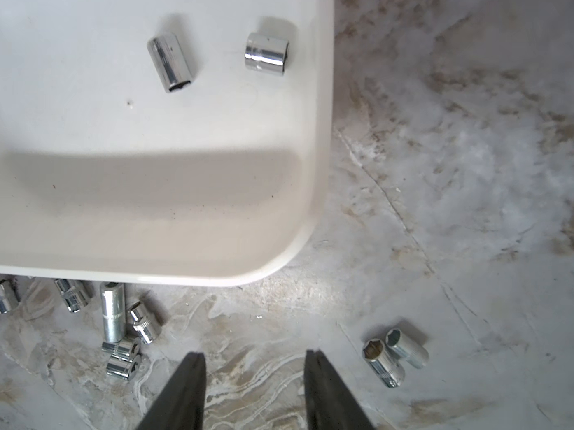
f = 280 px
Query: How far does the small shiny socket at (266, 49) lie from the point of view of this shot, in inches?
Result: around 5.7 in
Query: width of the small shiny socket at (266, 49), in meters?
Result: around 0.023 m
